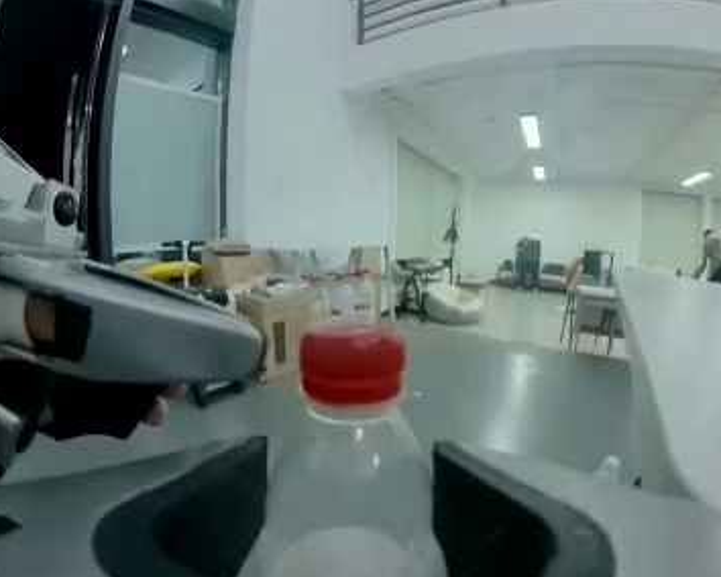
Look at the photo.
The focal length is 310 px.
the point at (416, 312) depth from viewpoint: 174.5in.
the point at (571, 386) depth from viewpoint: 63.9in.
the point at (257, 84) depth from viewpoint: 83.5in.
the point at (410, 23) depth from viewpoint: 100.1in.
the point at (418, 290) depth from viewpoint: 165.5in.
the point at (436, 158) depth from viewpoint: 213.0in.
